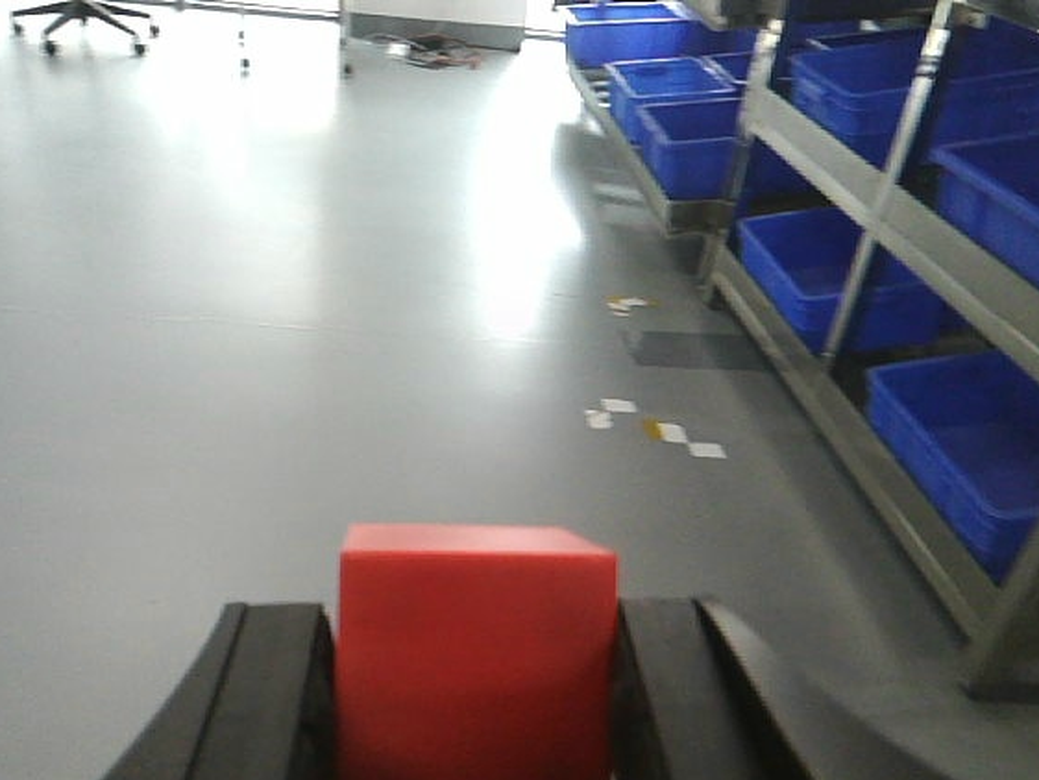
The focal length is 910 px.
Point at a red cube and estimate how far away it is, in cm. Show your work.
Pixel: (476, 629)
Edges: (335, 679), (608, 683)
Size in pixels = √((608 − 335)² + (683 − 679)²) = 273 px
Actual size ≈ 3.1 cm
Depth = focal length × actual size ÷ size in pixels = 910 × 3.1 ÷ 273 = 10.3 cm
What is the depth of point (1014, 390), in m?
1.69
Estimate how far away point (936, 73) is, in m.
1.52
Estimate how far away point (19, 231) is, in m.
2.42
